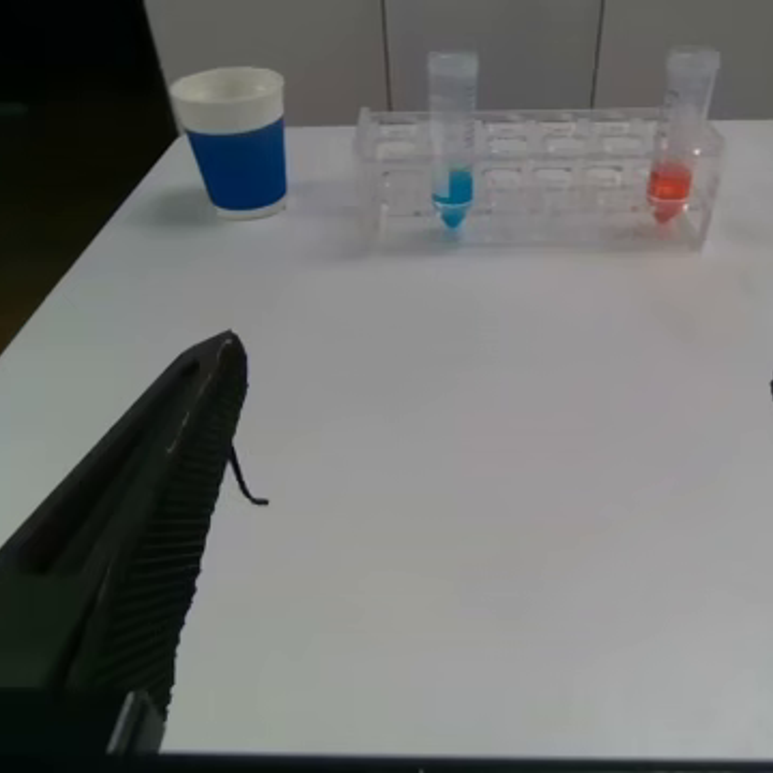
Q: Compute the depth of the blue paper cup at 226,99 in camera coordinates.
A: About 0.506 m
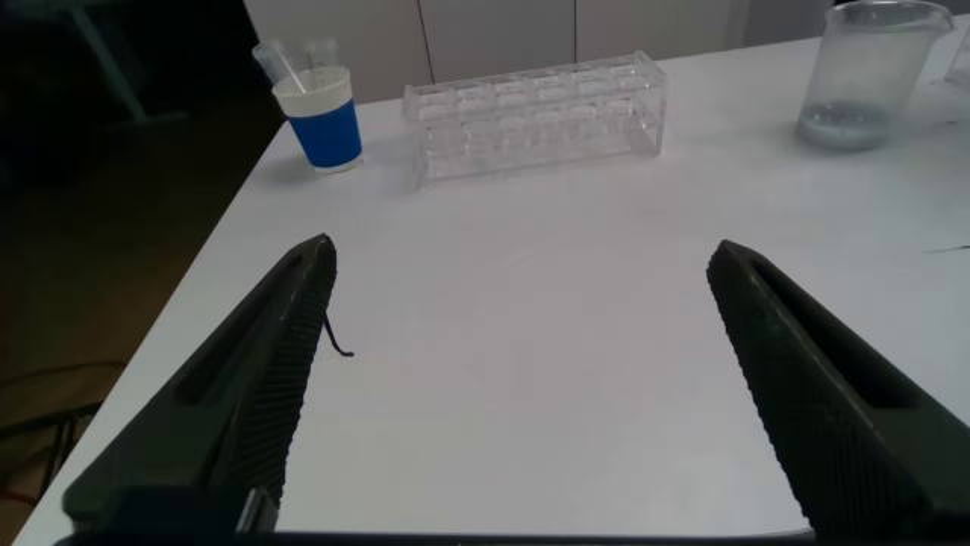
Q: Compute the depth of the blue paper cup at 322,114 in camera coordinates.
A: About 0.480 m
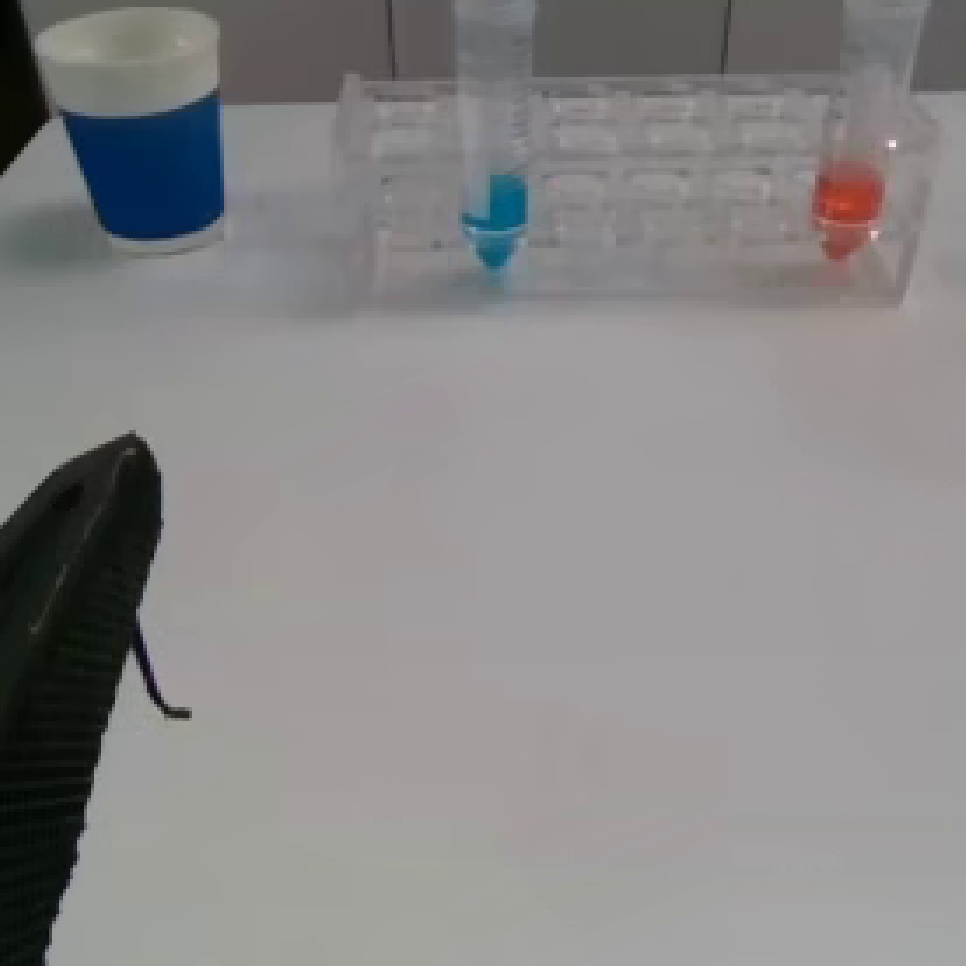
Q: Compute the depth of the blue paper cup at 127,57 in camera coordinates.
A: About 0.506 m
